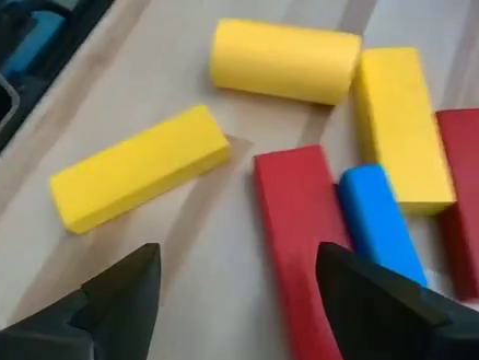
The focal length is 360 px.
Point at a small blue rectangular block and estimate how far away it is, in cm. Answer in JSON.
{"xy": [377, 229], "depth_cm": 12.0}
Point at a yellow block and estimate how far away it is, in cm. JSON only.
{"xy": [399, 138], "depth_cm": 14.1}
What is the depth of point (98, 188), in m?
0.145
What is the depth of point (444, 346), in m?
0.057
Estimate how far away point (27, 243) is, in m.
0.154
